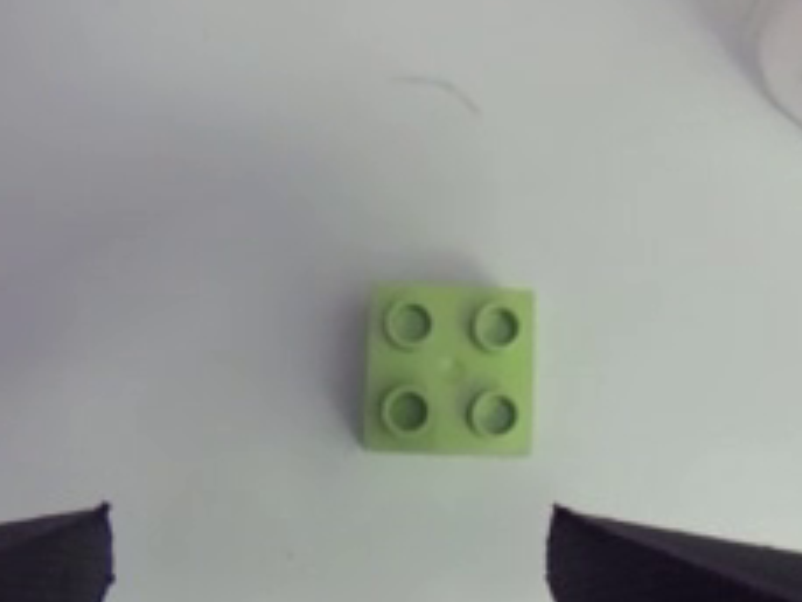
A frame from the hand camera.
(1) Check whether the lime brick measures more than 15 millimetres from side to side. Answer yes or no.
Solution: yes
